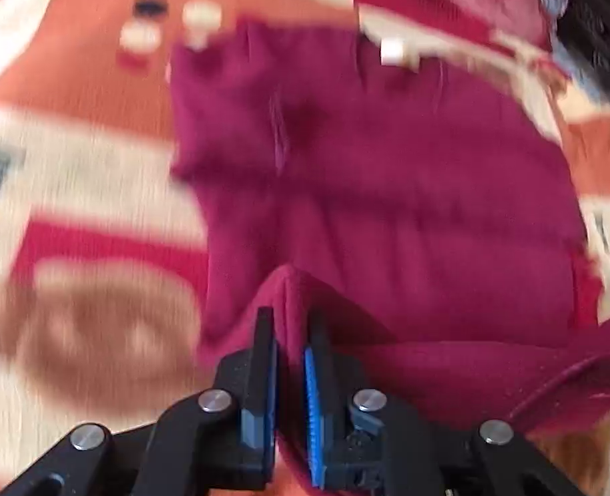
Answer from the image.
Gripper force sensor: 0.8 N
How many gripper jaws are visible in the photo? There are two gripper jaws.
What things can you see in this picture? A maroon garment, a patterned cloth beneath it, some other fabric at the top right, and a black gripper with blue-lined jaws.
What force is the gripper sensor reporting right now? 0.8 N
How far apart are the maroon garment at (368,172) and the spot at pixel (160,9) in real space, point to point? The distance is about 26.4 cm.
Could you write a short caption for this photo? A gripper pinches the edge of a maroon garment laid out on a colourful patterned cloth.
